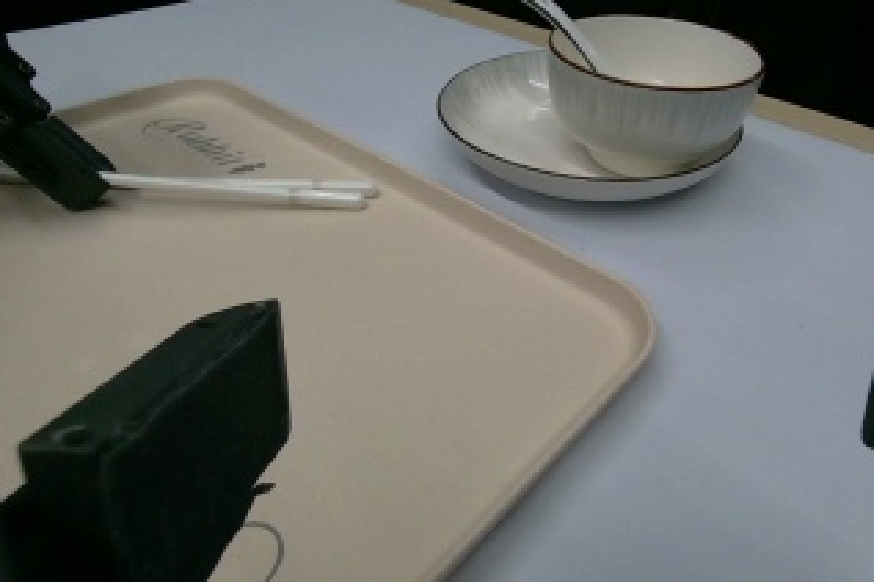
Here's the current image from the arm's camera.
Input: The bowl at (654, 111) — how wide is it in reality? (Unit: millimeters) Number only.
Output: 101
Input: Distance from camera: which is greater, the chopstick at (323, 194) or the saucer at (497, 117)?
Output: saucer
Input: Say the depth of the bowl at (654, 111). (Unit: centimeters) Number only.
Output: 28.4
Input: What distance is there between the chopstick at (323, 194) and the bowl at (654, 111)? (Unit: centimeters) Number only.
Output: 17.3
